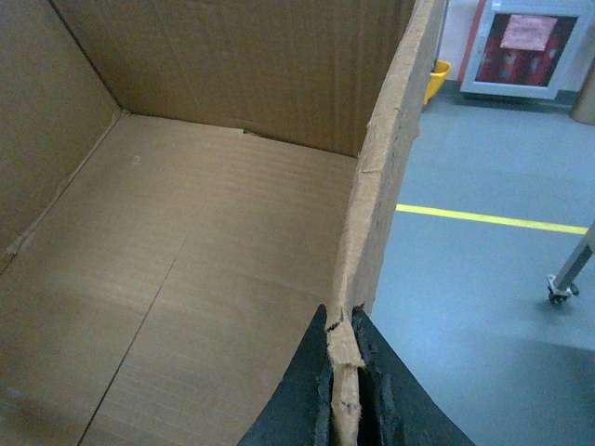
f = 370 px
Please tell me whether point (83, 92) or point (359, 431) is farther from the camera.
point (83, 92)
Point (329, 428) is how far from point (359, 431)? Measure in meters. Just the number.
0.010
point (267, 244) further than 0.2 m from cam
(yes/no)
Yes.
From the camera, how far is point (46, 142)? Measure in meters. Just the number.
0.313
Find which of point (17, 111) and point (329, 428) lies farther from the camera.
point (17, 111)
